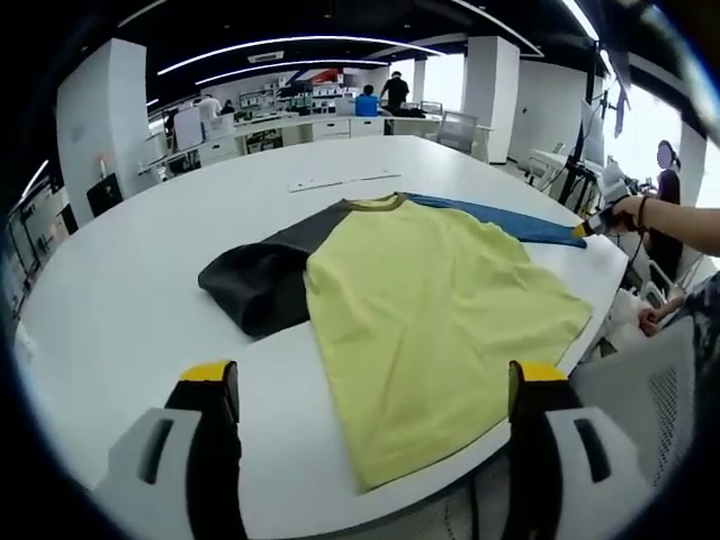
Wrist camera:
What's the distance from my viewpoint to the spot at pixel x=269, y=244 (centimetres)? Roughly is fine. Looks like 29 centimetres.
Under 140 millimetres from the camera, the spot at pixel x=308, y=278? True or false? false
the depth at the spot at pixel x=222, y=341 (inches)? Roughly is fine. 8 inches or so.
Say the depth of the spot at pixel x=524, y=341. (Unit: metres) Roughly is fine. The camera is 0.22 metres from the spot at pixel x=524, y=341.
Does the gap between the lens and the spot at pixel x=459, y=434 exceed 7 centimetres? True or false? true
